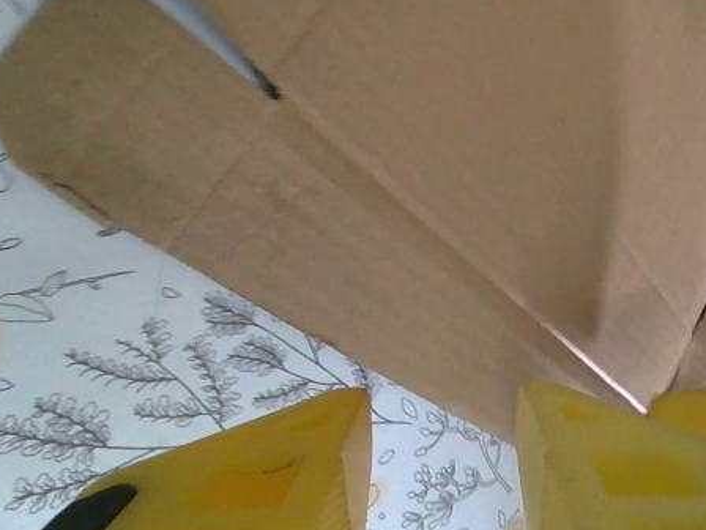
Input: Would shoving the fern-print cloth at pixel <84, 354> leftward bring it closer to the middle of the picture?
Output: no
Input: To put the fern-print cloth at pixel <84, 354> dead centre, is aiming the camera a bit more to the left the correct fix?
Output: yes
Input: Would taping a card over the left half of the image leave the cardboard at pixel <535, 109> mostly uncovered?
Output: yes
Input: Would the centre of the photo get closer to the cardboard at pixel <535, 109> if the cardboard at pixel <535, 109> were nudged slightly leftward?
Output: yes
